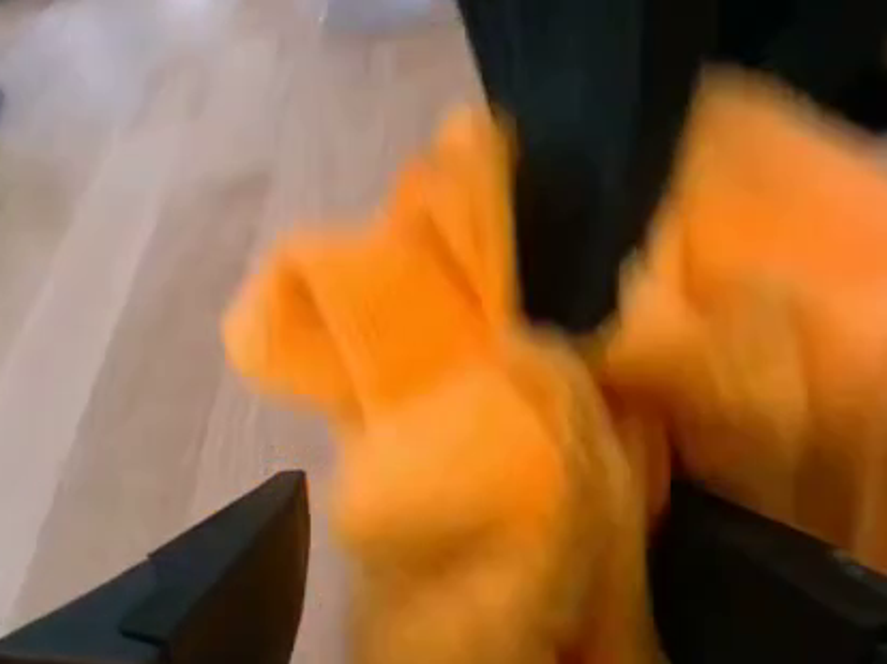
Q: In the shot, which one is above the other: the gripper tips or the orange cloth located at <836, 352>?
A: the orange cloth located at <836, 352>
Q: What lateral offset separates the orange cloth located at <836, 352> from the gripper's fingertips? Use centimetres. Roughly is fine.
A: right: 4
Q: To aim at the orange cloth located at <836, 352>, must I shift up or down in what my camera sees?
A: up
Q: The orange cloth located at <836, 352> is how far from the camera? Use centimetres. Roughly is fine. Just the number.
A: 9
